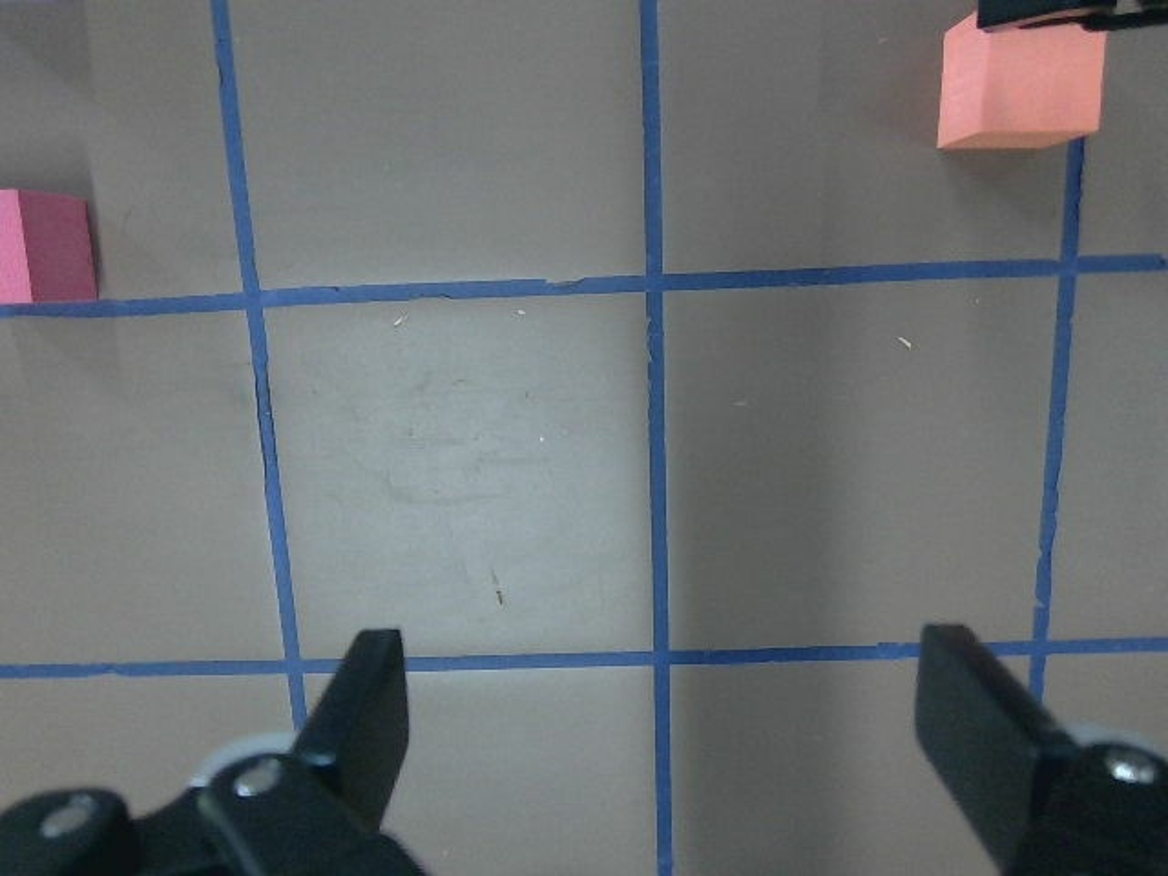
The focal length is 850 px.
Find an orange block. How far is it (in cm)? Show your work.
Pixel: (1019, 90)
Endpoints: (941, 80), (1102, 90)
Size in the image = sqrt((1102 - 941)^2 + (90 - 80)^2) = 161 px
Physical size ≈ 8.0 cm
Depth = focal length * physical size / size in the image = 850 * 8.0 / 161 = 42.2 cm
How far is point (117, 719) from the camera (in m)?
0.563
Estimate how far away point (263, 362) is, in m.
0.513
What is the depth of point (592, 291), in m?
0.500
